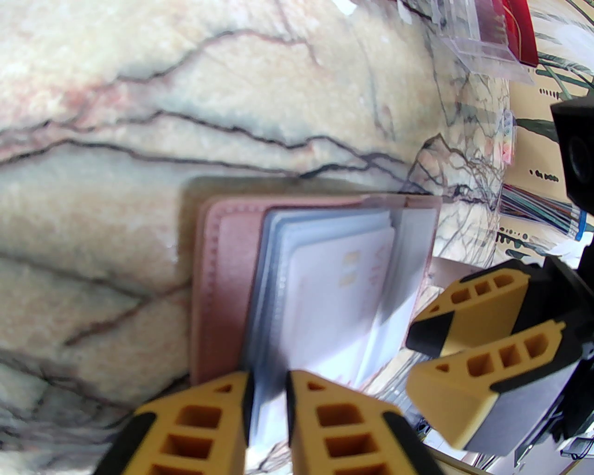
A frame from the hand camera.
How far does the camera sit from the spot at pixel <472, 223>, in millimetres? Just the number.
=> 281
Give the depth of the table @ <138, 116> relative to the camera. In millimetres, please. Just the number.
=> 56
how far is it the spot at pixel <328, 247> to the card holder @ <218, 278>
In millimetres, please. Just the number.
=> 33
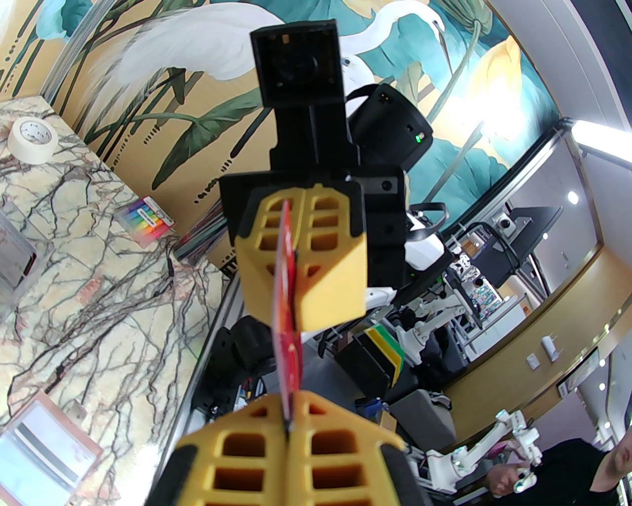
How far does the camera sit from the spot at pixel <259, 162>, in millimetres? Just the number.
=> 705
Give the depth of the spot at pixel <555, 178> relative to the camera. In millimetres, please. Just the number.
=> 2256
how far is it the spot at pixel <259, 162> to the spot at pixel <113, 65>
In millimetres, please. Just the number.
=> 446
